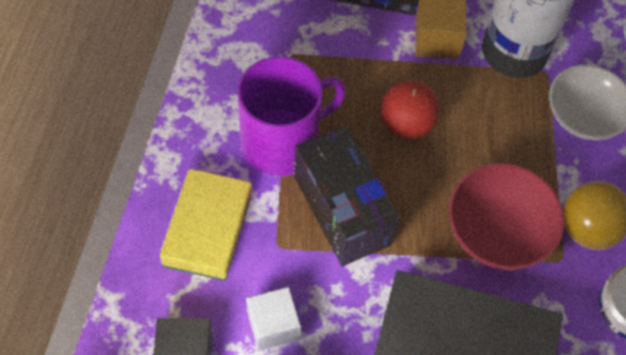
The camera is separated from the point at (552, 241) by 105.9 cm.
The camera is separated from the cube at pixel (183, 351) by 96.6 cm.
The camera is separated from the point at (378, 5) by 123.8 cm.
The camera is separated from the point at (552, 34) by 113.1 cm.
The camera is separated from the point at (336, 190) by 103.3 cm.
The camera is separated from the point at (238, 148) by 114.0 cm.
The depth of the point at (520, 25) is 111.5 cm.
